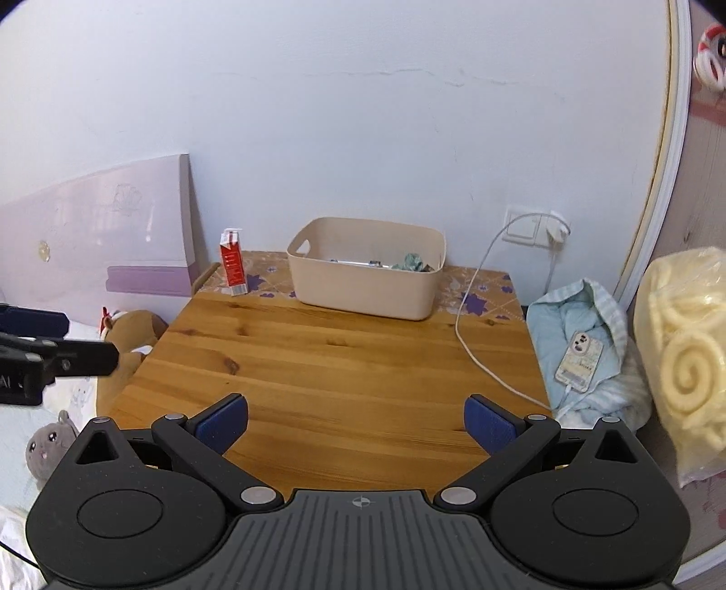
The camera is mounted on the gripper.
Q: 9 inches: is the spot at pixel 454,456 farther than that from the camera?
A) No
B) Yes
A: B)
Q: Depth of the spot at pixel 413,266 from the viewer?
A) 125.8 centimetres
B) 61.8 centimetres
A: B)
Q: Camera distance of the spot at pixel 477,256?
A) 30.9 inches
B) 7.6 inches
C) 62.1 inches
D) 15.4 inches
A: A)
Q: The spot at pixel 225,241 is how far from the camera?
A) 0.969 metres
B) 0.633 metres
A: B)
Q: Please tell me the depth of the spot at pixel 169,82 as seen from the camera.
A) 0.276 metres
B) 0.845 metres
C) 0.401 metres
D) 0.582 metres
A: D)
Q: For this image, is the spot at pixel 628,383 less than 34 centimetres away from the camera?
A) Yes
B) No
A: B)
